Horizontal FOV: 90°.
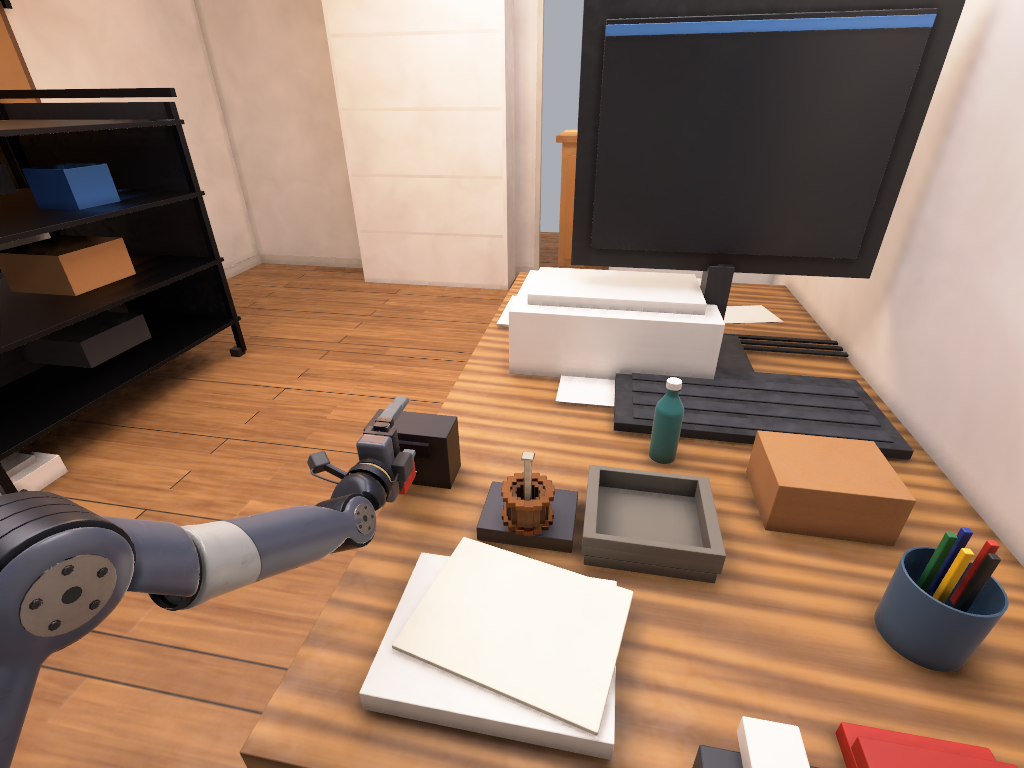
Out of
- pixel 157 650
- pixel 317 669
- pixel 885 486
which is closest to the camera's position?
pixel 317 669

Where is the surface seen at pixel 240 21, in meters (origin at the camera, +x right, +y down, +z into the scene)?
(-2.099, -2.802, 3.945)

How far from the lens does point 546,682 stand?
1.996 feet

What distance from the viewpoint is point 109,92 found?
2.55m

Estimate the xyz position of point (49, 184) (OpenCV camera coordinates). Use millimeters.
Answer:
(-2048, -884, 2261)

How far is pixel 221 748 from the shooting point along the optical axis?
1256 mm

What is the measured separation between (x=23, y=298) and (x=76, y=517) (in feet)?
9.20

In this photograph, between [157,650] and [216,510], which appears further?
[216,510]

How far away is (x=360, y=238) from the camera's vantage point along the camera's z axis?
4222mm

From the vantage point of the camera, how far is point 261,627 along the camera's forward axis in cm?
154.2

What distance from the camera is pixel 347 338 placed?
3383 millimetres

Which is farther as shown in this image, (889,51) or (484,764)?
(889,51)

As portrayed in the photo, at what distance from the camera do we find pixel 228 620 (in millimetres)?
1563

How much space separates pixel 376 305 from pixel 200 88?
2.28 m

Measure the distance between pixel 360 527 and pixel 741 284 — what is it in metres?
1.83

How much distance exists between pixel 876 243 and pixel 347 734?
55.50 inches

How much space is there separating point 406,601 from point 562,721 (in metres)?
0.26

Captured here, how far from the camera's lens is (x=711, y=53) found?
1064 millimetres

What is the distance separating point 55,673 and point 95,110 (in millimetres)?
2662

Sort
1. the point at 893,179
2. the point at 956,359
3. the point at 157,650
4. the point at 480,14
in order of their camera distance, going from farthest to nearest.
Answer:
the point at 480,14, the point at 157,650, the point at 893,179, the point at 956,359

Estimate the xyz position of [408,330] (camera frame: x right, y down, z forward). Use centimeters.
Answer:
(-70.8, -36.6, 349.0)

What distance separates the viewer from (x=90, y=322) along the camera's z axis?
249.3 cm

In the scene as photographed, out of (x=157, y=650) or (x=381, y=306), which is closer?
(x=157, y=650)
